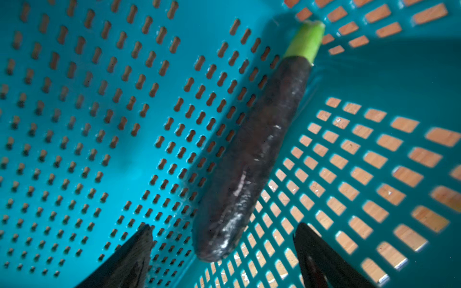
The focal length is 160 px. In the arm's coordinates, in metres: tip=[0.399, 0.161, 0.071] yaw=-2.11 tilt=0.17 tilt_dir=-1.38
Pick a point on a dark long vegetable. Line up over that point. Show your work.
Dark long vegetable: at (240, 177)
Where the gripper would land: (219, 207)
Gap right in the image ≈ 0.014 m
Gap up in the image ≈ 0.019 m
Image right, in the arm's axes = (cos(yaw), sin(yaw)) = (cos(-2.11), sin(-2.11)) = (-0.513, -0.858)
Image up, in the arm's axes = (-sin(yaw), cos(yaw)) = (0.858, -0.513)
Move = gap right * image right + gap up * image up = 0.014 * (-0.513, -0.858) + 0.019 * (0.858, -0.513) = (0.009, -0.022) m
Target = tip + move = (0.399, 0.161) + (0.009, -0.022) = (0.408, 0.139) m
Length of the move = sqrt(0.009^2 + (-0.022)^2) = 0.024 m
Lined up before the move (within 0.02 m)? 0.024 >= 0.02, so no
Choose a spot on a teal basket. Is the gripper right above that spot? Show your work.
Teal basket: at (132, 82)
Where the gripper would land: (219, 207)
Gap right in the image ≈ -0.056 m
Gap up in the image ≈ 0.076 m
Image right, in the arm's axes = (cos(yaw), sin(yaw)) = (cos(-2.11), sin(-2.11)) = (-0.513, -0.858)
Image up, in the arm's axes = (-sin(yaw), cos(yaw)) = (0.858, -0.513)
Move = gap right * image right + gap up * image up = -0.056 * (-0.513, -0.858) + 0.076 * (0.858, -0.513) = (0.094, 0.009) m
Target = tip + move = (0.399, 0.161) + (0.094, 0.009) = (0.493, 0.170) m
Length of the move = sqrt(0.094^2 + 0.009^2) = 0.094 m
Lined up (within 0.02 m)? 0.094 >= 0.02, so no
